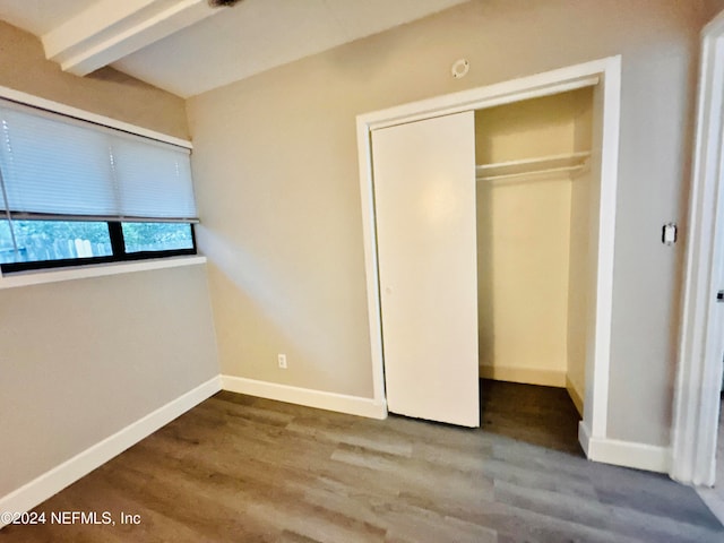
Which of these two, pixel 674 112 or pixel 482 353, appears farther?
pixel 482 353

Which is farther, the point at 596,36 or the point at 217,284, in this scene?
the point at 217,284

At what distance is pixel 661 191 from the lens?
1417mm

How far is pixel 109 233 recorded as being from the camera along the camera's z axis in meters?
2.05

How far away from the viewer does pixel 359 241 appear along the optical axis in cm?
206

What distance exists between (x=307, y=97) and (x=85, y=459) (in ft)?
8.80

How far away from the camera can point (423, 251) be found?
6.35 feet

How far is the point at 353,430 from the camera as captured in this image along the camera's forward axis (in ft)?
6.79

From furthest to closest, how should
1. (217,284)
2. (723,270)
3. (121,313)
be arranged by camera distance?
(217,284) → (121,313) → (723,270)

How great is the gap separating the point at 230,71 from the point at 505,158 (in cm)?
217

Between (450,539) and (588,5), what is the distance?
2.53m

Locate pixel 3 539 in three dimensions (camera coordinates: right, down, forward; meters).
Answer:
(-1.70, 1.27, 1.42)

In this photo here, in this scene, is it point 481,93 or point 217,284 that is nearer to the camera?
point 481,93

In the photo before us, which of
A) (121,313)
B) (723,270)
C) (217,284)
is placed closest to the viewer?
(723,270)

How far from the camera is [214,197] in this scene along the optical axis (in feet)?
8.20

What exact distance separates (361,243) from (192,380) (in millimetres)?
1855

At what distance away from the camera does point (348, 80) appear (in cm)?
194

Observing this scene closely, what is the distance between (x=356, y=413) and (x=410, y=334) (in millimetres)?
761

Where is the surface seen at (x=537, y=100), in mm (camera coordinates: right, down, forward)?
(1301, -1267, 2205)

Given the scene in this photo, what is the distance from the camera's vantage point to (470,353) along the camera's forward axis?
75.6 inches

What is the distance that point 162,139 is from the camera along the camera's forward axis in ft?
7.49

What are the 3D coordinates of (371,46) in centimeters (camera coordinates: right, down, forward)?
(6, -139, 184)

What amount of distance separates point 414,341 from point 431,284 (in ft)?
1.36
